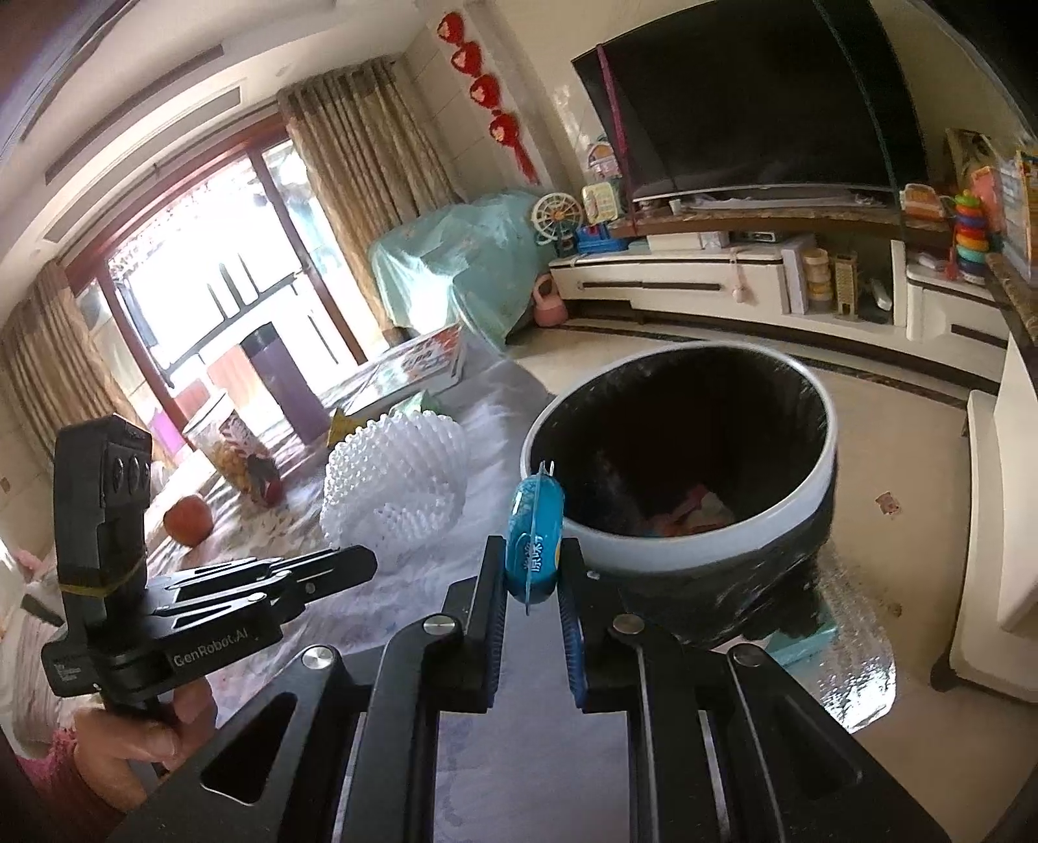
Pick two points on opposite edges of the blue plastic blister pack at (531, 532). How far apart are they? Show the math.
Real size ≈ 1.4 cm
Edge pixels: (508, 530), (562, 536)
Size in the image = √((562 - 508)² + (536 - 530)²) = 54 px
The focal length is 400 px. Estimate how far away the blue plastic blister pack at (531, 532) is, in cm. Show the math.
Distance from the camera = focal length × real size / size in the image = 400 × 1.4 / 54 = 10.4 cm
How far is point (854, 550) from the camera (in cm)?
49.9
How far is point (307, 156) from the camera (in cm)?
154.5
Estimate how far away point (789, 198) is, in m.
0.865
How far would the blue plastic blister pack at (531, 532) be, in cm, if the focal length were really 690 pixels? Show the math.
Distance from the camera = focal length × real size / size in the image = 690 × 1.4 / 54 = 17.9 cm
